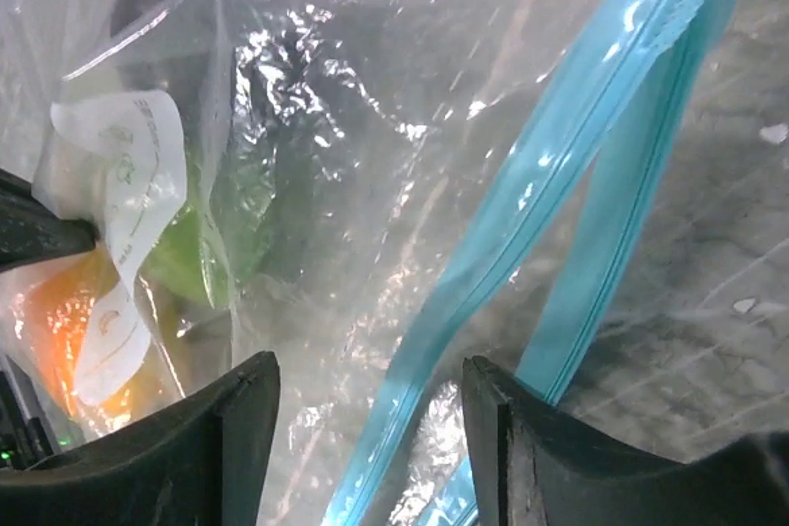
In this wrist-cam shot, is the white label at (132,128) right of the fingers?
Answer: No
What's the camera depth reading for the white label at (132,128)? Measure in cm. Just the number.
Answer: 17.1
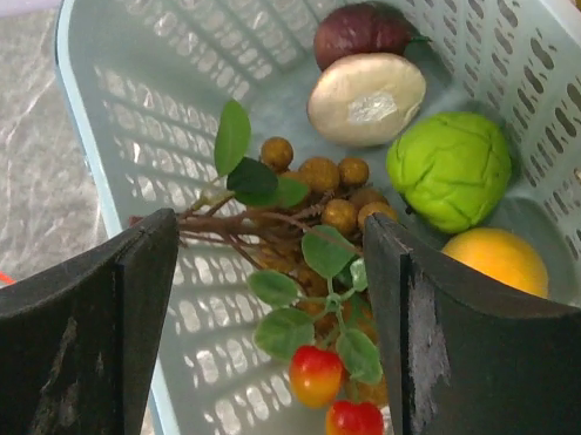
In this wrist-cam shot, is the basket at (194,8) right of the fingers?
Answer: No
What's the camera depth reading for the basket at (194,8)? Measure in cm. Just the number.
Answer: 28.2
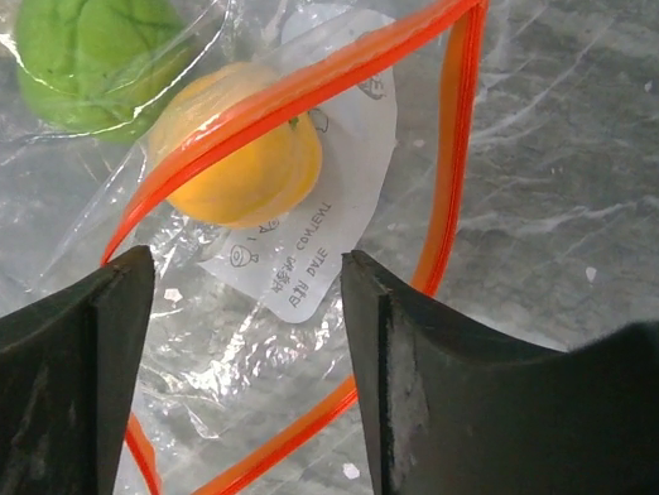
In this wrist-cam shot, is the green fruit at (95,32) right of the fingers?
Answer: No
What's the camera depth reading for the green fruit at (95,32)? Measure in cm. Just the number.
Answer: 18.5
